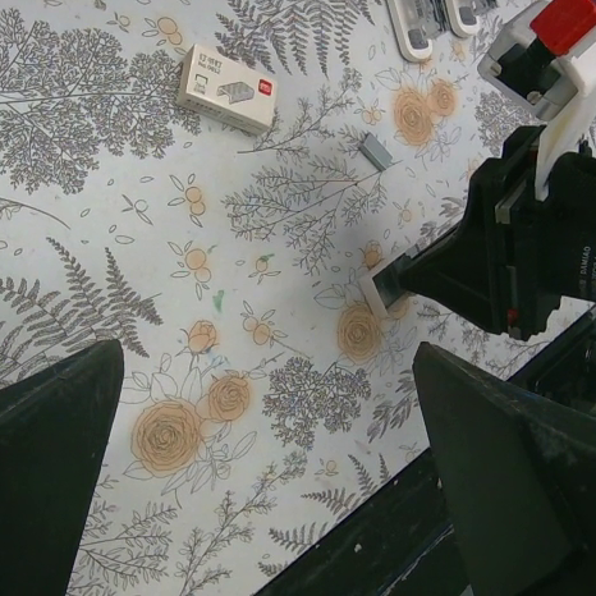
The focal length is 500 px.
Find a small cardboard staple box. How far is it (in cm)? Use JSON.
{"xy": [220, 87], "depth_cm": 27.9}
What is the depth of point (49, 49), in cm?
24.7
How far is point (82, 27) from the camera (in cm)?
25.6
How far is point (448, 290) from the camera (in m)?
0.310
